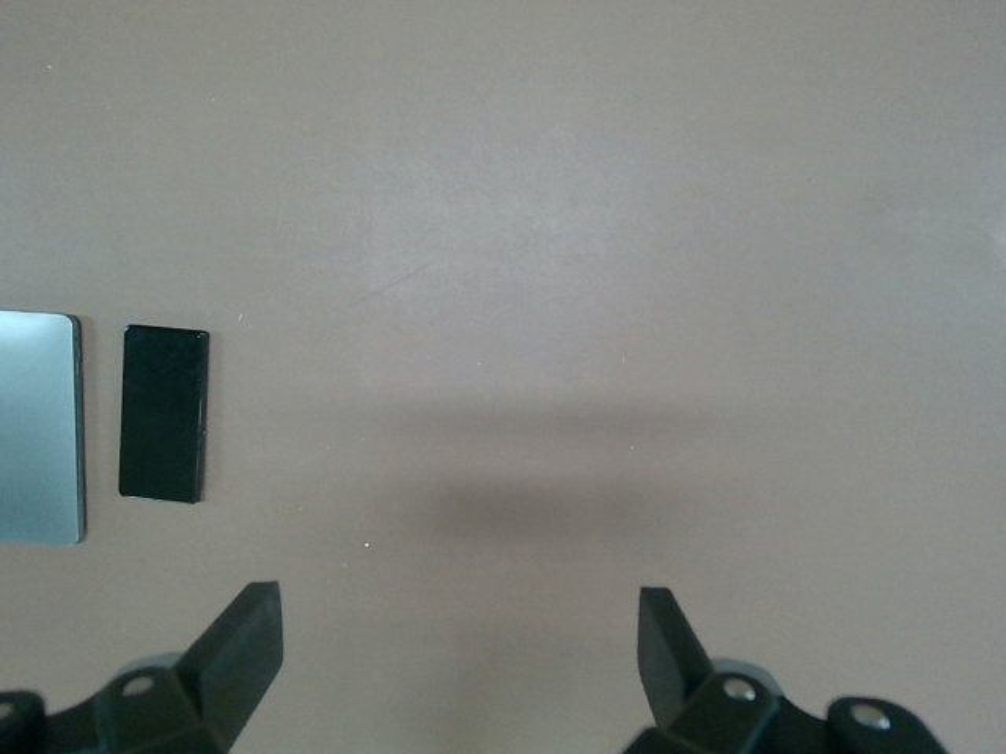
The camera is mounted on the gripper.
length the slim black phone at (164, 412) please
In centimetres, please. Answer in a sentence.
The estimated length of the slim black phone at (164, 412) is 16 cm.

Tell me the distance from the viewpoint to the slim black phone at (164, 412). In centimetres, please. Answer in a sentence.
The range from the camera to the slim black phone at (164, 412) is 54 cm.

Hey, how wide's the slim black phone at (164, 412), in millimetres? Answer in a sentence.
The slim black phone at (164, 412) measures 76 mm across.

